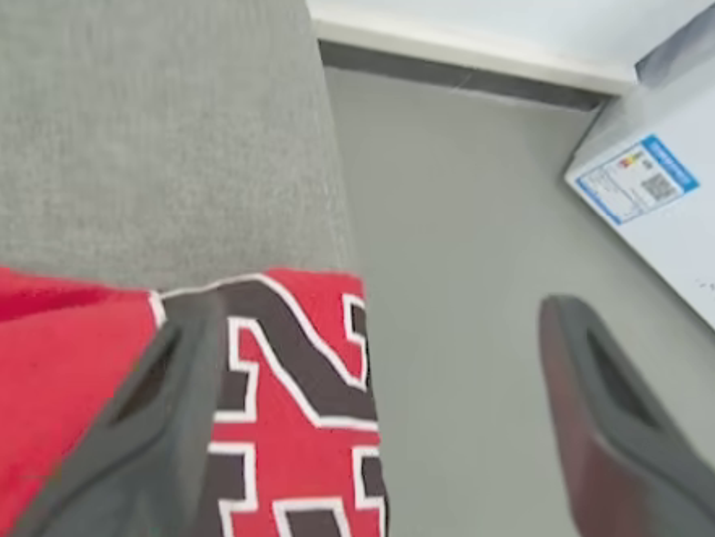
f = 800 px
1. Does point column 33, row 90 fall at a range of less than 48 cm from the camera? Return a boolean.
true
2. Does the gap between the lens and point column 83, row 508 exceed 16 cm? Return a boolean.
false
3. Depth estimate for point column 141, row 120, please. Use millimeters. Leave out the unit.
244
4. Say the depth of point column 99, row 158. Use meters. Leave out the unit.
0.232
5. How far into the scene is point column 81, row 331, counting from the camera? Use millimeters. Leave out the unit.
188
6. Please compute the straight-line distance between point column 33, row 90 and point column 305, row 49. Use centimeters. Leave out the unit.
10.5
